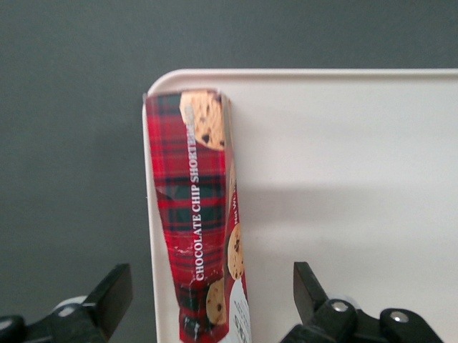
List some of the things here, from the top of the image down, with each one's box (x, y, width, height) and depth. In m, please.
- white plastic tray: [144, 70, 314, 273], 0.226 m
- red plaid cookie box: [145, 89, 106, 254], 0.127 m

